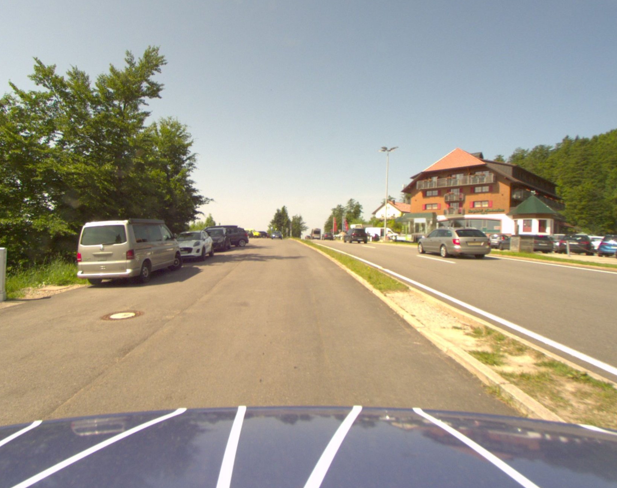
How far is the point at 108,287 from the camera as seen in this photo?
9.84 meters

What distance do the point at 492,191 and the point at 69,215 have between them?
7449 cm

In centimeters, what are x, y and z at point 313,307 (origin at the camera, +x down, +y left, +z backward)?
(134, -3, -741)

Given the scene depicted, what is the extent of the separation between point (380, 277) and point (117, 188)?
12220mm

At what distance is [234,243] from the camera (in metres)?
27.4

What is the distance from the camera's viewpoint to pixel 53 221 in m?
11.3

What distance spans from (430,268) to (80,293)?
12.4m

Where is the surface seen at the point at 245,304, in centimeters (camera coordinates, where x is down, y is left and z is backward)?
(136, 147, -758)

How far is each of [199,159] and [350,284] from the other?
17.1m

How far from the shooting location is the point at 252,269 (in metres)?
13.3

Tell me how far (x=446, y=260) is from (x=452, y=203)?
64701 millimetres

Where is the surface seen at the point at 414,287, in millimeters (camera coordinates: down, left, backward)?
(1133, -2641, -9687)

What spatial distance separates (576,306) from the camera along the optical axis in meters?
7.81

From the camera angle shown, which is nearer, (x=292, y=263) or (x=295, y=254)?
(x=292, y=263)

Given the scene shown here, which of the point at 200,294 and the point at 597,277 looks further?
the point at 597,277

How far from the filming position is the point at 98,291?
9149 mm

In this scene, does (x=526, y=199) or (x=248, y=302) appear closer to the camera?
(x=248, y=302)

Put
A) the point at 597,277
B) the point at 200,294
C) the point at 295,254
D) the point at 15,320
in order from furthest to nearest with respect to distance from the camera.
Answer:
1. the point at 295,254
2. the point at 597,277
3. the point at 200,294
4. the point at 15,320

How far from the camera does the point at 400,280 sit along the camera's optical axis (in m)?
10.8

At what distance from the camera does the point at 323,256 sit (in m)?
18.8

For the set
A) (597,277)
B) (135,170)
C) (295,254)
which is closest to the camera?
(597,277)

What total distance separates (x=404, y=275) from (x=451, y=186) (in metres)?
71.2

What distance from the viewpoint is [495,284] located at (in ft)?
34.2
